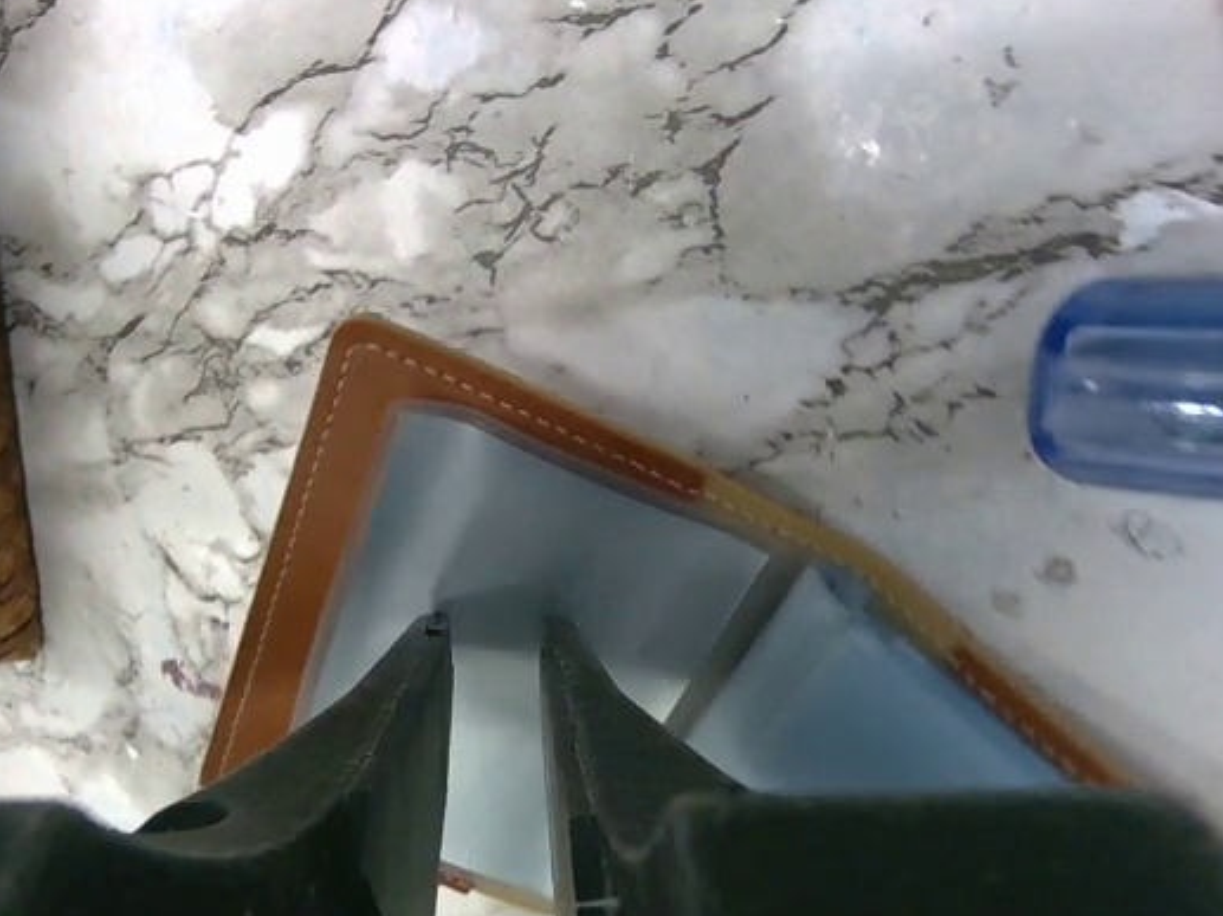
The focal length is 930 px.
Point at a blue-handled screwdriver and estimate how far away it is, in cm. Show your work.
Position in the image: (1162, 389)
Opposite edges: (1153, 278), (1153, 491)
Apparent size = 491 - 278 = 213 px
Real size ≈ 2.3 cm
Depth = focal length * real size / apparent size = 930 * 2.3 / 213 = 10.0 cm
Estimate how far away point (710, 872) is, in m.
0.036
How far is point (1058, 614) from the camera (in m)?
0.123
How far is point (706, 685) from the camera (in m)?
0.147
